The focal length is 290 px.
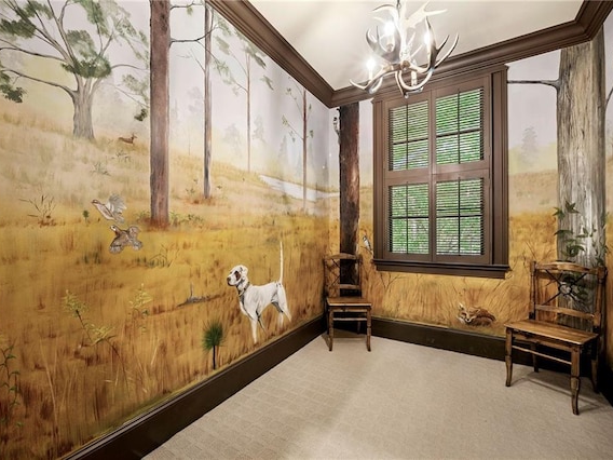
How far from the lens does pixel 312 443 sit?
1723mm

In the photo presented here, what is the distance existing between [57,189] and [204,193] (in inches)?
32.8

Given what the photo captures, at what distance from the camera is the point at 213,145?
2055 mm

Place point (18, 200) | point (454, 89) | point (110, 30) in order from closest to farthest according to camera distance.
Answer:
point (18, 200)
point (110, 30)
point (454, 89)

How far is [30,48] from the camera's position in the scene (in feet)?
3.85

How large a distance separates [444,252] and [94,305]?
3.07 meters

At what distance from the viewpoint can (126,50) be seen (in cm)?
153

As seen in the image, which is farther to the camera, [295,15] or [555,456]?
[295,15]

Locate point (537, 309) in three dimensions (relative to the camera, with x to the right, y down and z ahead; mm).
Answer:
(2056, 706, 2645)

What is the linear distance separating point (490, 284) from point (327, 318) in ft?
5.93

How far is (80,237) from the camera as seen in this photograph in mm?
1344

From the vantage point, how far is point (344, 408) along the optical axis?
2.06 m

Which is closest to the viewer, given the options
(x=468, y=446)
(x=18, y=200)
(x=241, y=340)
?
(x=18, y=200)

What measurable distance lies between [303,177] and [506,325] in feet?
7.57

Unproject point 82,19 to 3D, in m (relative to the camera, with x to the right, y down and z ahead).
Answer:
(-1.08, -1.01, 1.34)

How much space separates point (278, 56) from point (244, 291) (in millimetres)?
2185

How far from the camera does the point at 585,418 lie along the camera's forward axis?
198 cm

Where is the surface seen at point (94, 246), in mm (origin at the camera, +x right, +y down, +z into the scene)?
(-1060, 83, 1399)

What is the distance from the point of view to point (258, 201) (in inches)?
99.2

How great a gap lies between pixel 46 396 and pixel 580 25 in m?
4.46

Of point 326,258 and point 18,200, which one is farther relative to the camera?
point 326,258

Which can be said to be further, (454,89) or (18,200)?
(454,89)

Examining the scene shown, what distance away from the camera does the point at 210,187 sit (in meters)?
2.04
